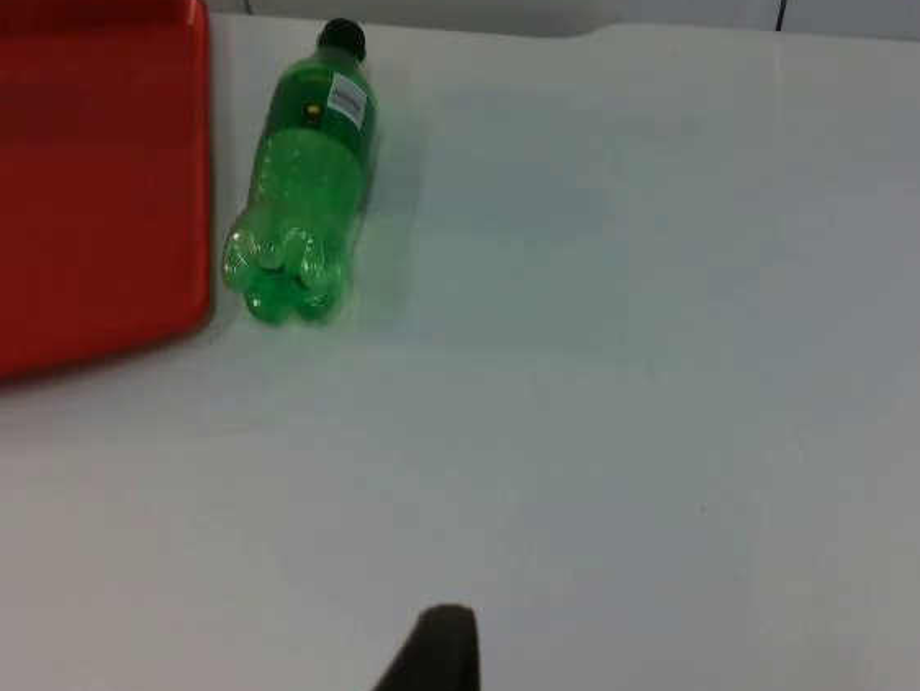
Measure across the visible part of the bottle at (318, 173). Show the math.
Real span ≈ 5.9 cm
Edges: (255, 161), (366, 182)
Span in the image = √((366 - 255)² + (182 - 161)²) = 113 px
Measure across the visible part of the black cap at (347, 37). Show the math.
Real span ≈ 2.7 cm
Edges: (323, 29), (364, 43)
Span in the image = √((364 - 323)² + (43 - 29)²) = 43 px
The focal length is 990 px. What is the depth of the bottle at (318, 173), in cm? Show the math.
Distance = focal length × real span / span in the image = 990 × 5.9 / 113 = 51.7 cm
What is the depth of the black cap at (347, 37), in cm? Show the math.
Distance = focal length × real span / span in the image = 990 × 2.7 / 43 = 62.2 cm
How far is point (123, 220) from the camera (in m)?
0.579
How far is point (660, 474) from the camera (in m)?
0.461
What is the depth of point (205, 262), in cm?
54.1
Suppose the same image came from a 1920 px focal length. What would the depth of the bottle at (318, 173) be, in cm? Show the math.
Distance = focal length × real span / span in the image = 1920 × 5.9 / 113 = 100.2 cm
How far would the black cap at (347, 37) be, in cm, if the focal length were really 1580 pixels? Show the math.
Distance = focal length × real span / span in the image = 1580 × 2.7 / 43 = 99.2 cm
